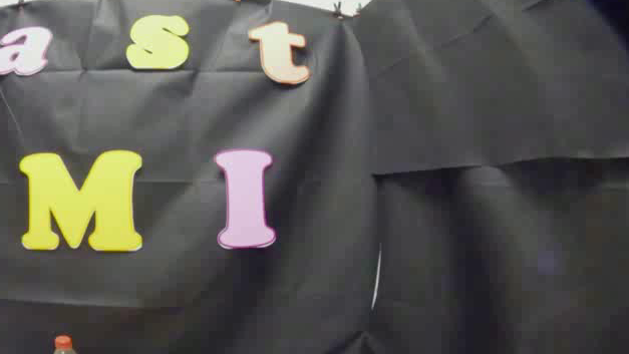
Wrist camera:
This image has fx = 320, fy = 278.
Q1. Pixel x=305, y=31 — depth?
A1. ~104.4 centimetres.

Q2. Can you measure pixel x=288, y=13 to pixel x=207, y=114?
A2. ~56.2 centimetres.

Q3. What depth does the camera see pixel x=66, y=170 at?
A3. ~68.0 centimetres.

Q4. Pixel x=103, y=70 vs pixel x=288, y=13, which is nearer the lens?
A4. Pixel x=103, y=70.

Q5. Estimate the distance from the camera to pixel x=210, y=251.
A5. ~81.5 centimetres.

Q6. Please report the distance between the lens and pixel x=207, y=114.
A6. ~87.7 centimetres.

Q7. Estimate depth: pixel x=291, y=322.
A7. ~87.8 centimetres.

